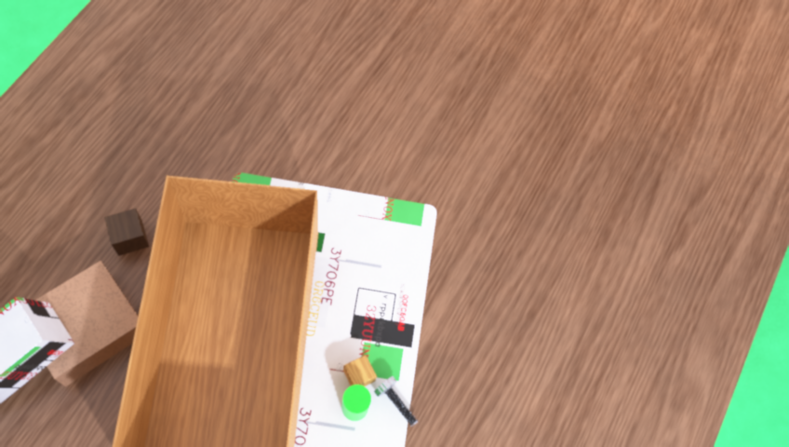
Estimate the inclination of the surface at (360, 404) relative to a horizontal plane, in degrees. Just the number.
0
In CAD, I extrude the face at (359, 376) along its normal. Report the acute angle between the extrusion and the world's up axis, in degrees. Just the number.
0
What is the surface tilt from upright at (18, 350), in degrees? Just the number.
71
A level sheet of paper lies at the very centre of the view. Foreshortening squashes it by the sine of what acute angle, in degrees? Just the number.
66
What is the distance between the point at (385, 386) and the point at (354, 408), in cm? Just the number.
5
